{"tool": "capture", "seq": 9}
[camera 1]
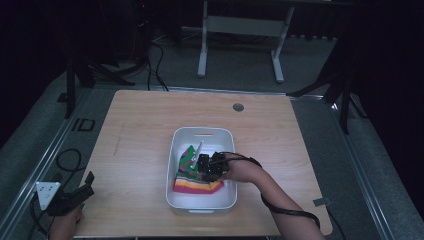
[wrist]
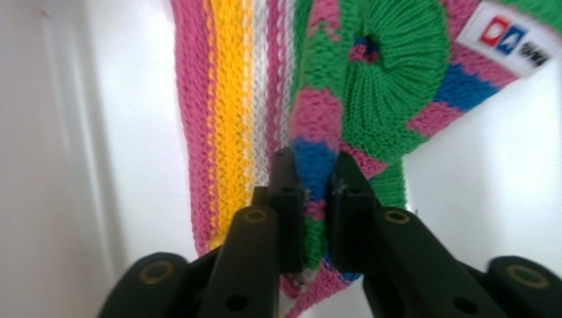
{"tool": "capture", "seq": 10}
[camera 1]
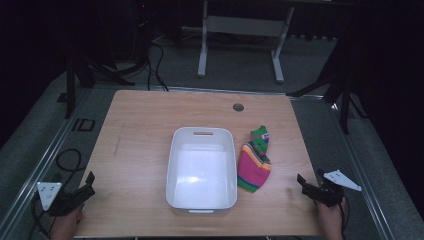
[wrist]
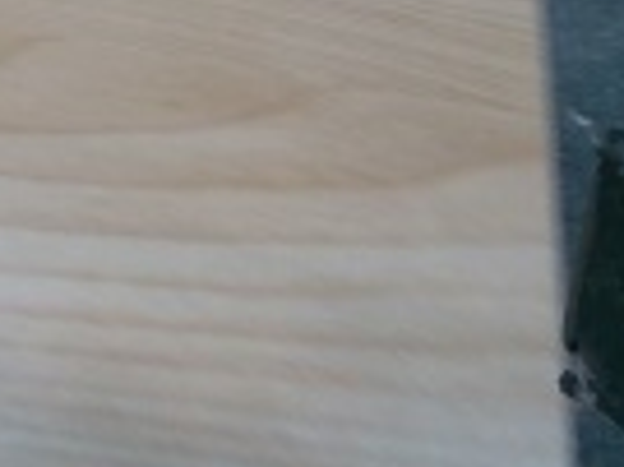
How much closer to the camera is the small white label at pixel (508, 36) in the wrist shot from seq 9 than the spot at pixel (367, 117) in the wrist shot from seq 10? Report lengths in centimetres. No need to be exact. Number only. 8
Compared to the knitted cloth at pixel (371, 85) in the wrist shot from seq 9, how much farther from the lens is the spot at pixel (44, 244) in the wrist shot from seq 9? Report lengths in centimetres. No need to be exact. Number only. 3
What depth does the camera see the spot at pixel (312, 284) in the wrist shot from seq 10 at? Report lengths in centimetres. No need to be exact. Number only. 16
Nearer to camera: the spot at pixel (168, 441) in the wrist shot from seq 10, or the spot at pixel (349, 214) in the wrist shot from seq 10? spot at pixel (168, 441) in the wrist shot from seq 10
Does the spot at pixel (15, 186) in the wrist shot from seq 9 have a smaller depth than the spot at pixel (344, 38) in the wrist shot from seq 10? Yep.
